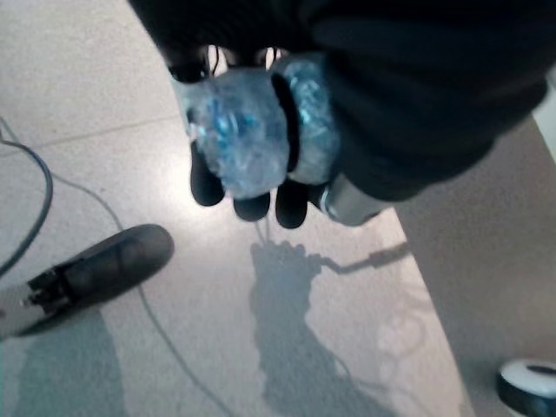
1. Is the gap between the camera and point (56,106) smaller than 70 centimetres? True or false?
true
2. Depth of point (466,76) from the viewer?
6.0 centimetres
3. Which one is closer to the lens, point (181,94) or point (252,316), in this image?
point (181,94)
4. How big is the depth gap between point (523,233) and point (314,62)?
33.8 centimetres
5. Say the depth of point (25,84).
39.8 centimetres
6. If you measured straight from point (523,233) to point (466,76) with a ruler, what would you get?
48.9 centimetres
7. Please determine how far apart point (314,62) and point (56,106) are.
48.1 centimetres
